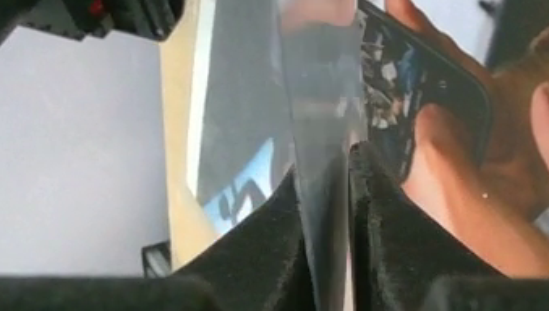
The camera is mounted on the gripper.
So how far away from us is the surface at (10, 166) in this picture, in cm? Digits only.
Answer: 53.8
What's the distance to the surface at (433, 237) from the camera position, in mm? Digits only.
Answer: 93
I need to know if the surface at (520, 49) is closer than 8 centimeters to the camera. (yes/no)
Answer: No.
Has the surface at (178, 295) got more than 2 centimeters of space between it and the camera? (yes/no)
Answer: Yes.
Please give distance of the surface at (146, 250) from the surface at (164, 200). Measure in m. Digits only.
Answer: 0.055
